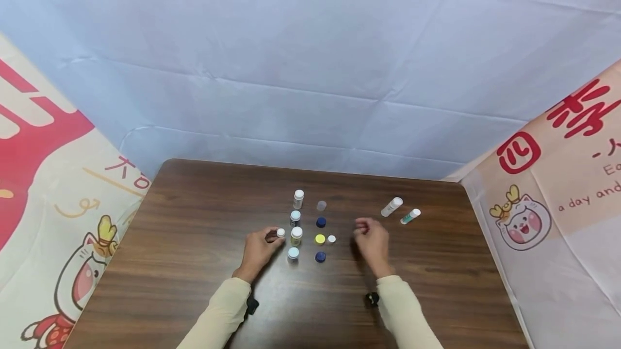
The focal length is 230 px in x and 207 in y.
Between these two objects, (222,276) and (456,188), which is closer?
(222,276)

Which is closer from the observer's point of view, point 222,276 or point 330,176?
point 222,276

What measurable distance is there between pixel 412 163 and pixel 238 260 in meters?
0.59

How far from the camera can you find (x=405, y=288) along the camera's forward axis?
0.45 m

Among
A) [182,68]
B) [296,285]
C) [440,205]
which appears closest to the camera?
[182,68]

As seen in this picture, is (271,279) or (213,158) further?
(213,158)

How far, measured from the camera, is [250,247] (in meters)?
0.53

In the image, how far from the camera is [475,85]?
0.45 metres

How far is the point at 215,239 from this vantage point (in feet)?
2.03

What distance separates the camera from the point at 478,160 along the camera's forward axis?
671 millimetres

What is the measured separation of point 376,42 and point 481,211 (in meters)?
0.64

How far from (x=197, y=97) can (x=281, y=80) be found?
20.1 cm

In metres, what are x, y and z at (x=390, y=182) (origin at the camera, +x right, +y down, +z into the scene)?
(0.299, 0.032, 0.809)

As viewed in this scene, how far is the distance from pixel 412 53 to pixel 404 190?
0.51m

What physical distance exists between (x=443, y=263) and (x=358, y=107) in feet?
1.71

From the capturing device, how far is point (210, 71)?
0.45 metres

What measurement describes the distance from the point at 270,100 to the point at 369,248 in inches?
16.35

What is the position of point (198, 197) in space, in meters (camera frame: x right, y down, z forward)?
(-0.329, 0.080, 0.719)

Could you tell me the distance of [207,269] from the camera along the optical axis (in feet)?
1.92

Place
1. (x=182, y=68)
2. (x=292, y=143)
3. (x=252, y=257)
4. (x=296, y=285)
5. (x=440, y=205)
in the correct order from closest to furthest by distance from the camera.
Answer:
(x=182, y=68)
(x=252, y=257)
(x=296, y=285)
(x=292, y=143)
(x=440, y=205)

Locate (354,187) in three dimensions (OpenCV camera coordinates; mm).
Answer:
(166, 50, 774)

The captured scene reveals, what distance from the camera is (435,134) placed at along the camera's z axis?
57.1 centimetres

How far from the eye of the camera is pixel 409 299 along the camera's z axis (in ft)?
1.41
